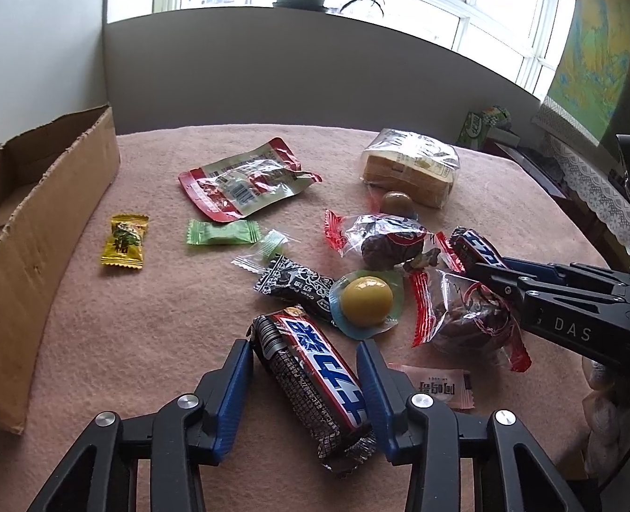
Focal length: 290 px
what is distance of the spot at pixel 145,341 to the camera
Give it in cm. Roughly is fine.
12 cm
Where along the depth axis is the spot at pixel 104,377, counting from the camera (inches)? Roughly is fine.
4 in
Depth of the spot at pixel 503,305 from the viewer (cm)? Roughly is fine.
13 cm
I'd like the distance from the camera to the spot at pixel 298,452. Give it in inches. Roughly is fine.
4 in
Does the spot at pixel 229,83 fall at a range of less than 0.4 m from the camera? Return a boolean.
false
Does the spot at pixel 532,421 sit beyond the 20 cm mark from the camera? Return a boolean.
false
